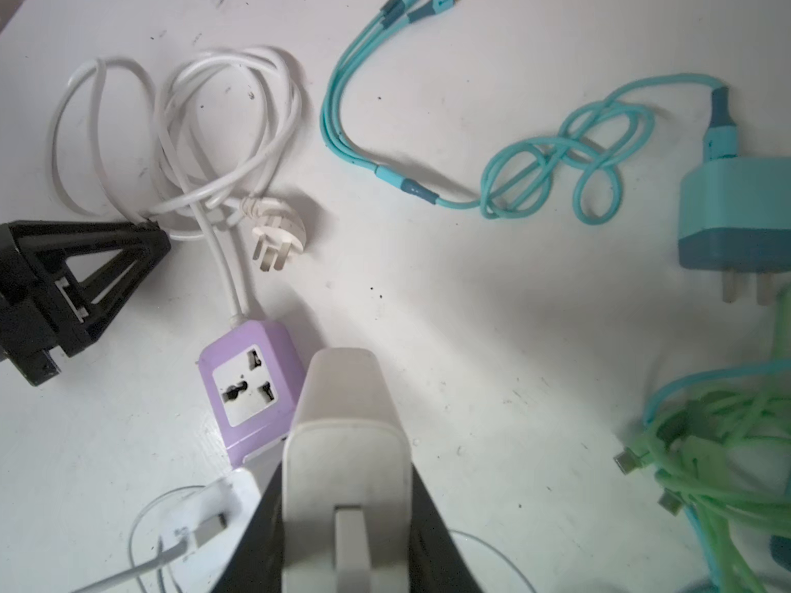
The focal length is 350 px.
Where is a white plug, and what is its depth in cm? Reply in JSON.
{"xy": [280, 232], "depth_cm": 21.9}
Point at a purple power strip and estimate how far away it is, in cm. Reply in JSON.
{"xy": [253, 394], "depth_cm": 20.0}
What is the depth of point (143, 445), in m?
0.24
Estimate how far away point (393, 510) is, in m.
0.07
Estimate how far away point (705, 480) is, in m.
0.14
